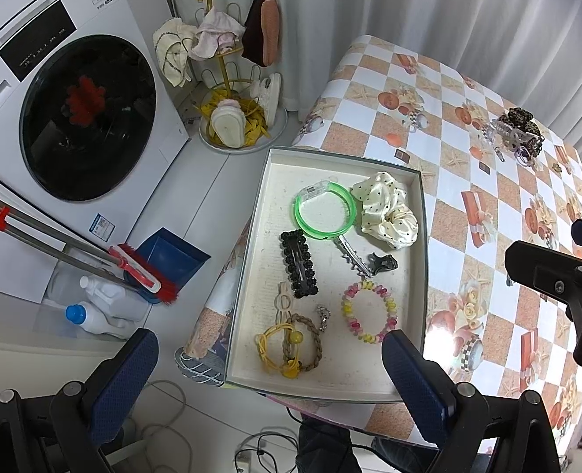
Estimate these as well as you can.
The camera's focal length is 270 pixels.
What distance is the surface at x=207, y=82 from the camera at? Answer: 119.8 centimeters.
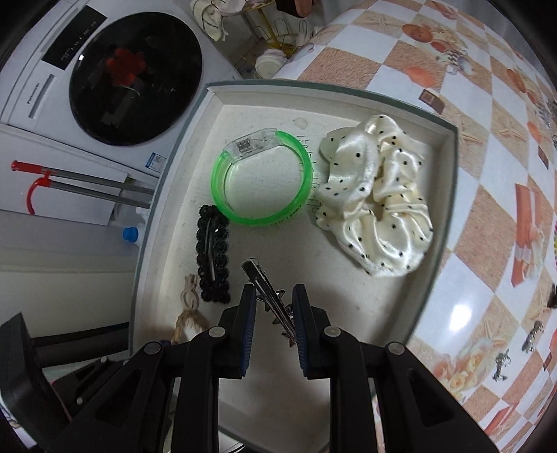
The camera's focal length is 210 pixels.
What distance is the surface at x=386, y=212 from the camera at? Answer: 11.1 centimeters.
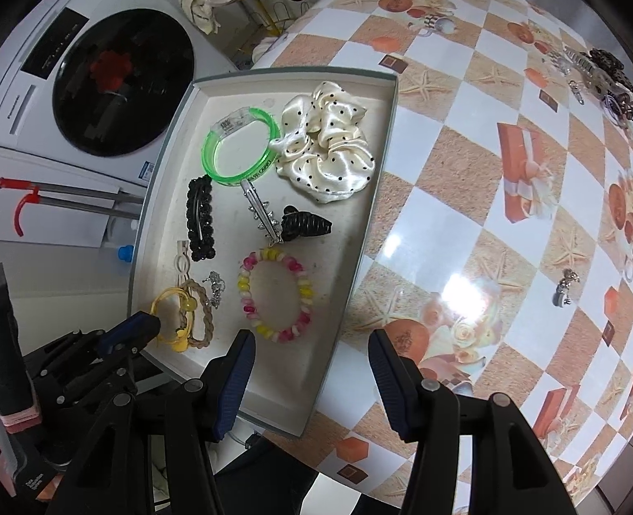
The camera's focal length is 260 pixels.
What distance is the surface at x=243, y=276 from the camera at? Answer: 20.9 centimeters.
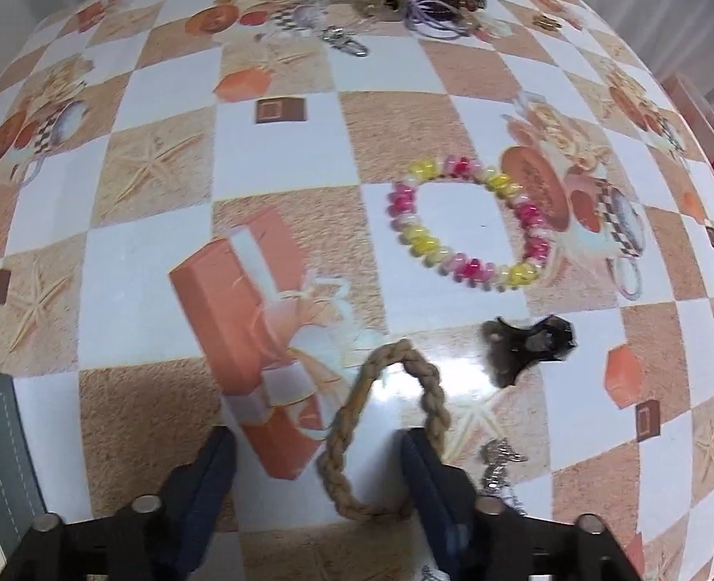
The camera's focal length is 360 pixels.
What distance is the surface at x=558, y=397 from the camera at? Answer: 13.3 centimeters.
